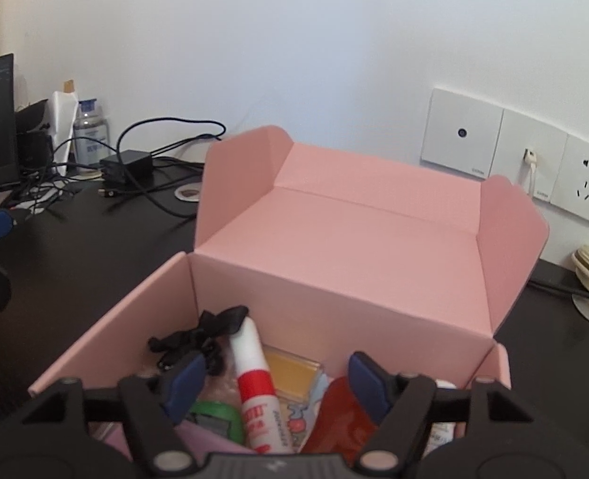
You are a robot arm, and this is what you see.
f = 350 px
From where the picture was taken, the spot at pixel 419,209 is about 24.8 cm away.
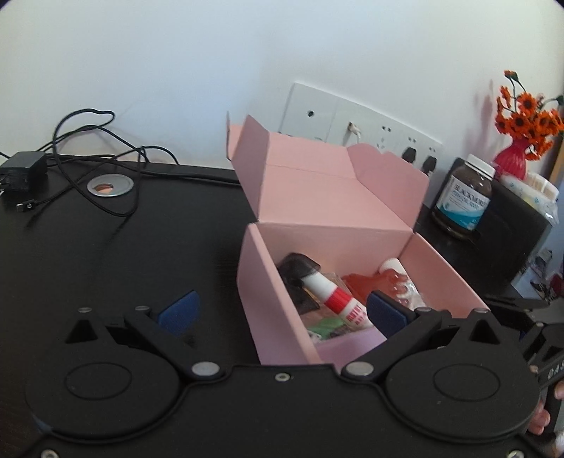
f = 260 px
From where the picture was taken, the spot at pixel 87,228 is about 19.8 cm away.
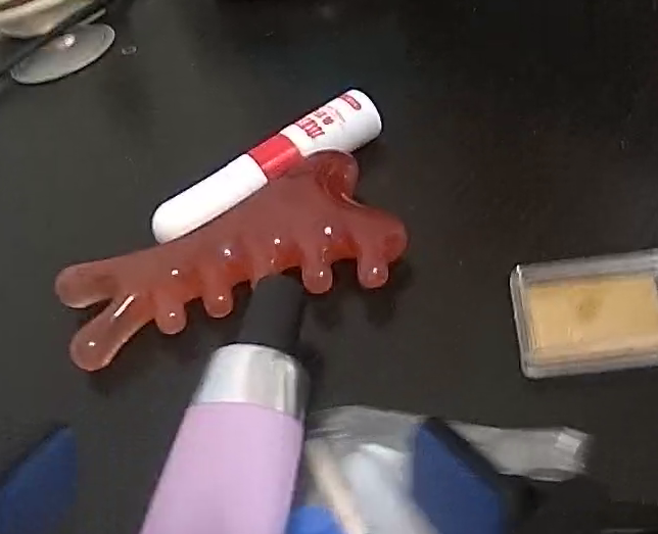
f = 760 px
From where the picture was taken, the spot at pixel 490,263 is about 20.9 cm away.
